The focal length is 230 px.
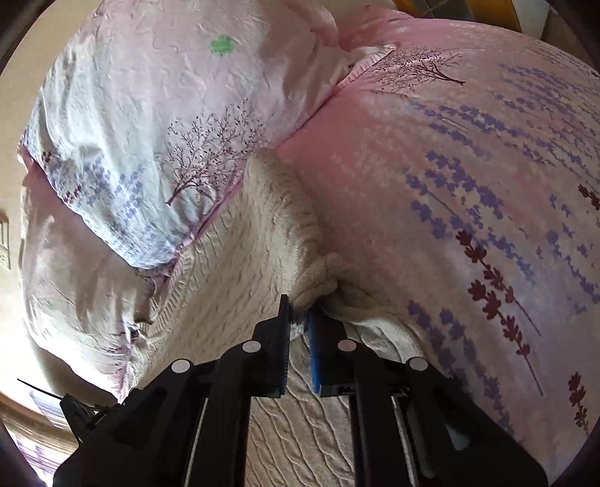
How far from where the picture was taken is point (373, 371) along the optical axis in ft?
0.210

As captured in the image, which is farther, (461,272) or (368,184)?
(368,184)

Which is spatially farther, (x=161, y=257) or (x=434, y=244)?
(x=161, y=257)

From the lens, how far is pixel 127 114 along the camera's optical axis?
0.154 m

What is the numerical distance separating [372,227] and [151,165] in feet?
0.705

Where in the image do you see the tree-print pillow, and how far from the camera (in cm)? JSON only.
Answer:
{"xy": [158, 150], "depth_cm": 18.4}

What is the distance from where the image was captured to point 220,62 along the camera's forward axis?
14.8cm

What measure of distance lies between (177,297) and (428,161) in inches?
11.53

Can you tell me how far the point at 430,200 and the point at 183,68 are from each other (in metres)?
0.224

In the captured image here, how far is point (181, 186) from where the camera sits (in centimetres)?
21.8

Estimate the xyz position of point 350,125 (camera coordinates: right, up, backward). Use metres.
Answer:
(0.044, 0.102, -0.176)

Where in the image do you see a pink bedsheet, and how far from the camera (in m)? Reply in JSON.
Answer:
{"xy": [469, 180], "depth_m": 0.096}

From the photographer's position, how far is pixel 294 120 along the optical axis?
0.687 ft

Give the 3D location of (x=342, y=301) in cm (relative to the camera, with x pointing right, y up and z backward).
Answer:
(2.2, -2.8, -11.1)

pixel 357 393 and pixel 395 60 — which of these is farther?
pixel 395 60

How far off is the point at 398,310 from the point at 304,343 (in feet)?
0.177

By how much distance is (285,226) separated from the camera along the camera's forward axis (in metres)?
0.136

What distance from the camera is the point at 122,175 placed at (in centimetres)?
19.0

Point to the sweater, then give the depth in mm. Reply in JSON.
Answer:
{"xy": [263, 232], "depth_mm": 165}

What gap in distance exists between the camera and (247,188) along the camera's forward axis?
0.199 metres
